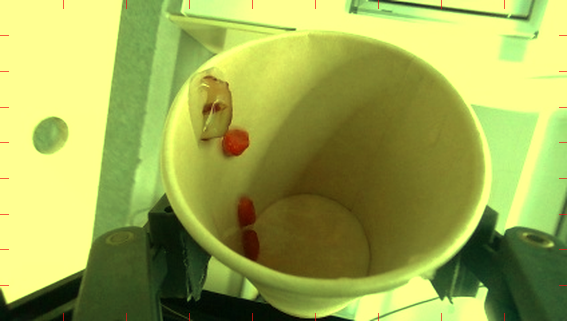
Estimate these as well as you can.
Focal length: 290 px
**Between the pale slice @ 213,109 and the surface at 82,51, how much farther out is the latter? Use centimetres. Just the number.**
29.2

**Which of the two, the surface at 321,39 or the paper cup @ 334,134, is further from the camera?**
paper cup @ 334,134

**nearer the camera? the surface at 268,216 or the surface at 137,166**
surface at 268,216

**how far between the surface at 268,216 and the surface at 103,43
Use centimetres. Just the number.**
39.8

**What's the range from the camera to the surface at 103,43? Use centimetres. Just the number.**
40.8

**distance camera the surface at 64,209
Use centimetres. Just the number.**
40.3

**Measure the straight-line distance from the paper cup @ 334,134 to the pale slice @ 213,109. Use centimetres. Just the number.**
6.6

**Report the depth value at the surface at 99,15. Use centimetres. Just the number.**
39.2

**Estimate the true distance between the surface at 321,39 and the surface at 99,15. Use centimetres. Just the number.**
42.6

